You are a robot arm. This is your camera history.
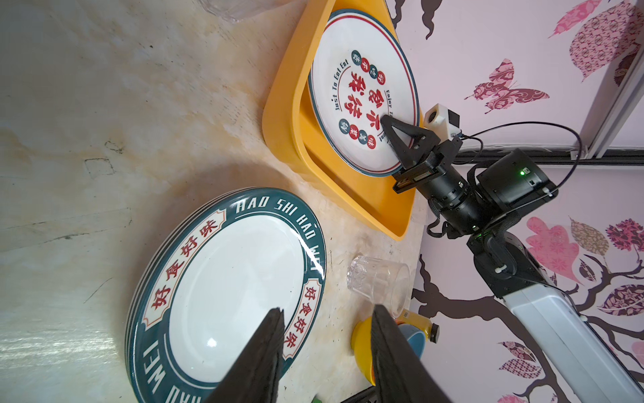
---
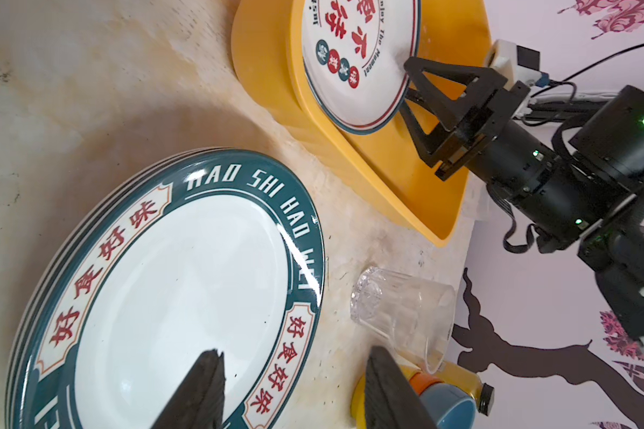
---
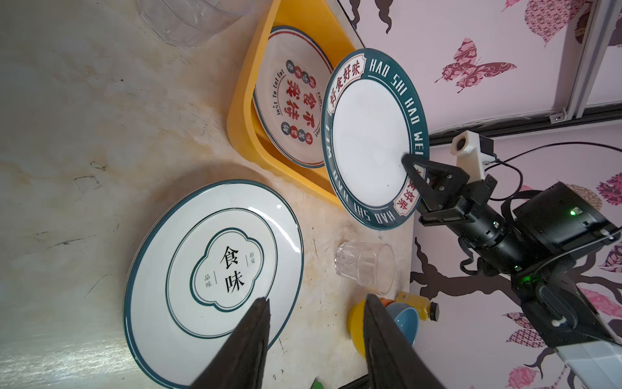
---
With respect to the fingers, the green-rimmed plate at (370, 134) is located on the right.
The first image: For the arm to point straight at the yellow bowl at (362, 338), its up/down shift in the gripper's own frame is thirty-three centimetres down.
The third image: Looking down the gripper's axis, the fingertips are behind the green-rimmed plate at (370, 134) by twenty-one centimetres.
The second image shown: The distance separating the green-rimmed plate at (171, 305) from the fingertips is fourteen centimetres.
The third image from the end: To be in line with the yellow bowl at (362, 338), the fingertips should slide seven centimetres right.
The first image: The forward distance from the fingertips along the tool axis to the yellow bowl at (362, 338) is twenty centimetres.
